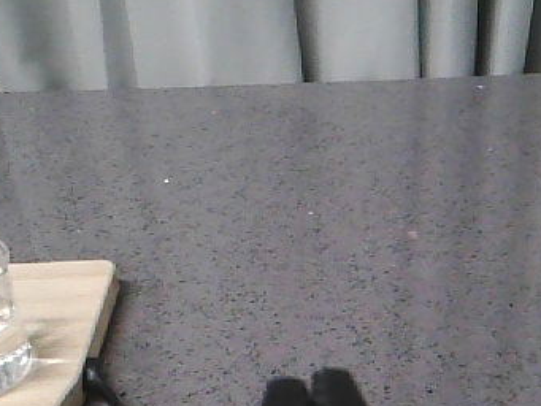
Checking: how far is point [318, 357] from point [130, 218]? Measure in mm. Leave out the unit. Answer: 195
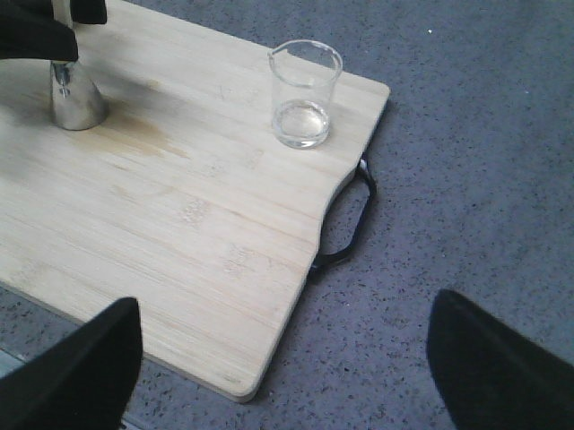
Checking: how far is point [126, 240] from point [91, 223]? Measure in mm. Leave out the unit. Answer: 26
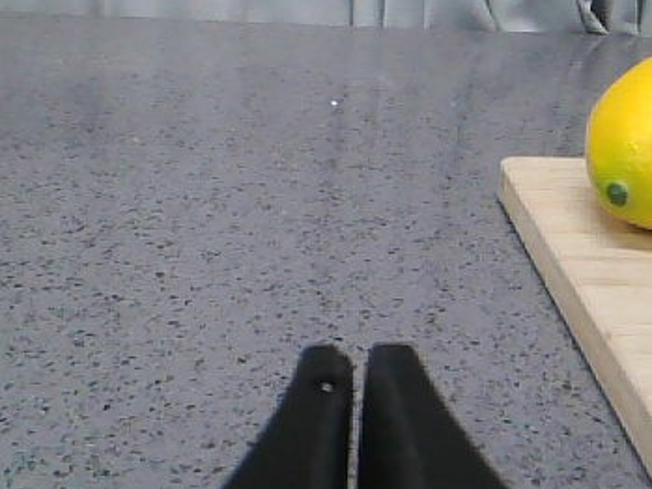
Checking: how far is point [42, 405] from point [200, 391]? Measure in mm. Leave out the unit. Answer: 45
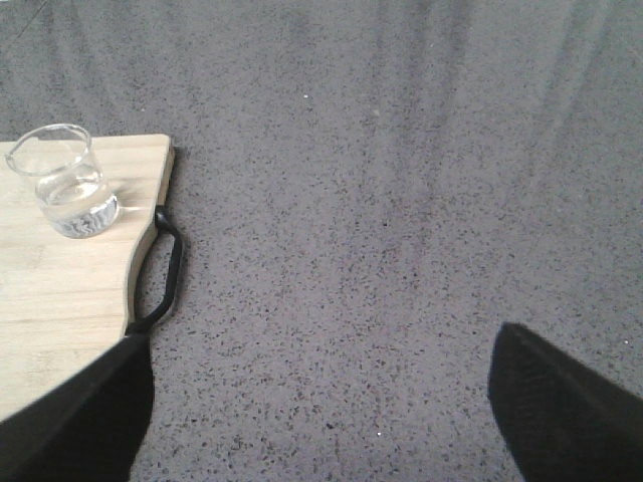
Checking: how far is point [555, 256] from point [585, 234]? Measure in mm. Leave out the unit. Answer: 34
